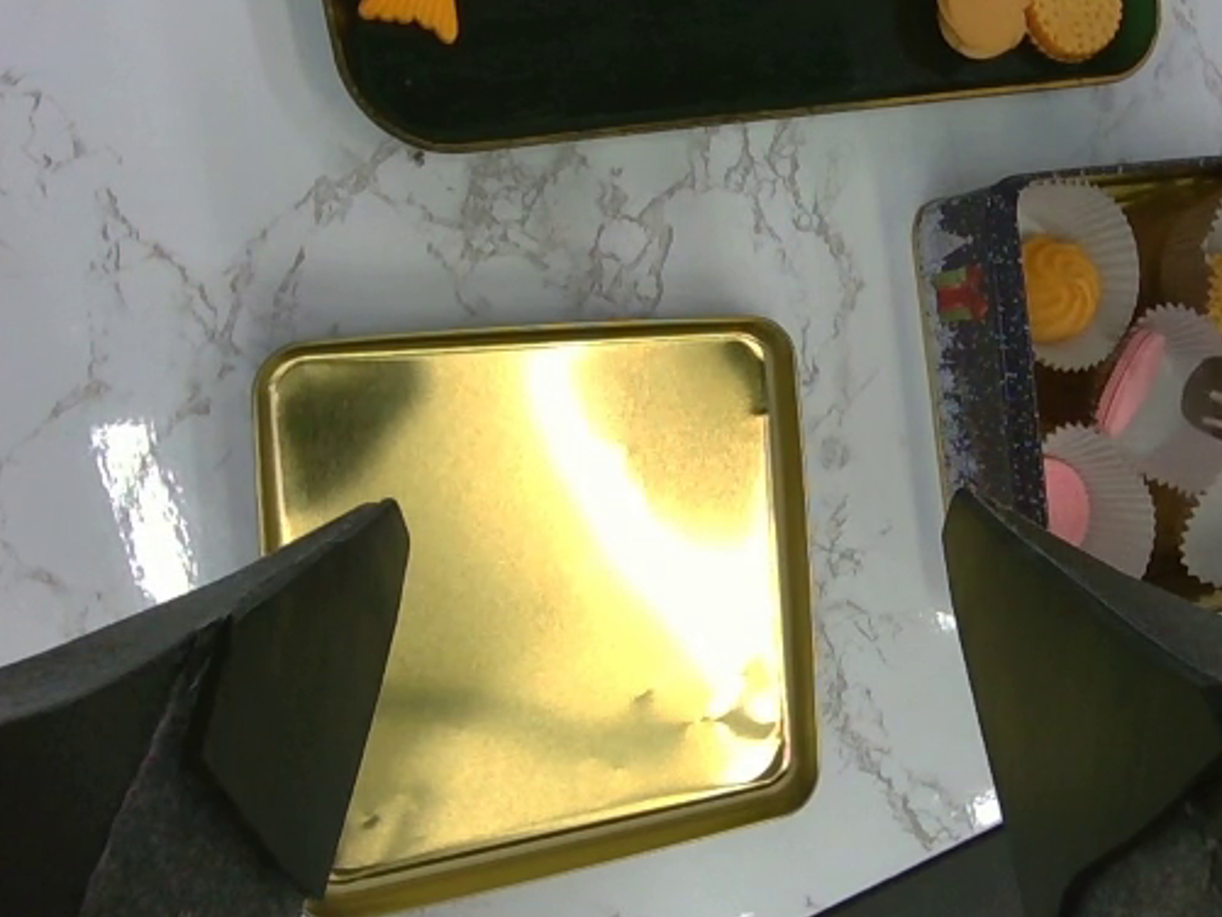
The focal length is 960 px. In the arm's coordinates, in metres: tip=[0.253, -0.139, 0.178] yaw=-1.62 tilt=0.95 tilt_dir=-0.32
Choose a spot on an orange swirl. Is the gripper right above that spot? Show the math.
Orange swirl: pixel (1059, 271)
Spot straight below the gripper: (492, 476)
Error right in the image ≈ 0.211 m
Error up in the image ≈ 0.073 m
Image right, in the arm's axes = (cos(yaw), sin(yaw)) = (cos(-1.62), sin(-1.62)) = (-0.049, -0.999)
Image up, in the arm's axes = (-sin(yaw), cos(yaw)) = (0.999, -0.049)
Move = error right × image right + error up × image up = 0.211 × (-0.049, -0.999) + 0.073 × (0.999, -0.049) = (0.063, -0.214) m
Goal = tip + move = (0.253, -0.139) + (0.063, -0.214) = (0.316, -0.353) m
Length of the move = √(0.063² + (-0.214)²) = 0.223 m
Lined up (within 0.02 m)? 0.223 ≥ 0.02, so no
